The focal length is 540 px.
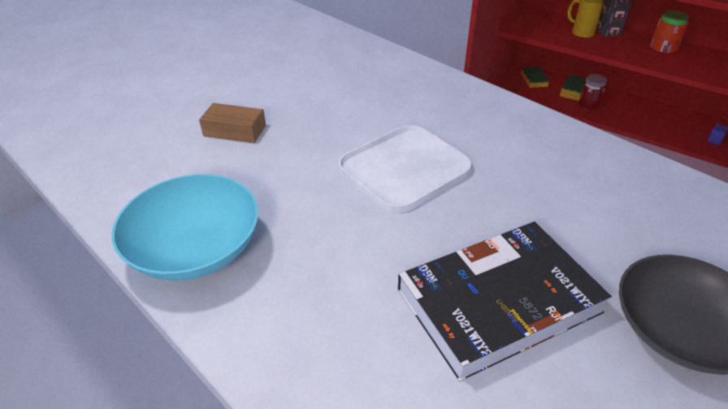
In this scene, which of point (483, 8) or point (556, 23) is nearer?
point (483, 8)

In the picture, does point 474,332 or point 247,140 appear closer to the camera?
point 474,332

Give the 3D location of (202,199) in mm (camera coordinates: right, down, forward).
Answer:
(-198, -6, 667)

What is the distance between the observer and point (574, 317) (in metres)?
0.537

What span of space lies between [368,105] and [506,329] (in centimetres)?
45.8

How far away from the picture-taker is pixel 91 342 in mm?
1251

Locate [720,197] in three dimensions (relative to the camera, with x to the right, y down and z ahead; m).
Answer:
(0.451, -0.009, 0.689)

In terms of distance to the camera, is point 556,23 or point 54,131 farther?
point 556,23

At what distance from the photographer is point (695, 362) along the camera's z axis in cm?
51.0

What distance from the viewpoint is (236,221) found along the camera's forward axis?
64.9 centimetres

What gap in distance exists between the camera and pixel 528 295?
544 mm

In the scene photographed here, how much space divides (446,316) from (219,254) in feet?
0.877

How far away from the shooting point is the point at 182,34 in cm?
105.4

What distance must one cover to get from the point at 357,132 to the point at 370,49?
26.3 cm

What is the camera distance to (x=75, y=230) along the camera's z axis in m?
0.663

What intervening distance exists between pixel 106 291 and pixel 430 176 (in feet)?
3.293

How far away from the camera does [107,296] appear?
1.350 m
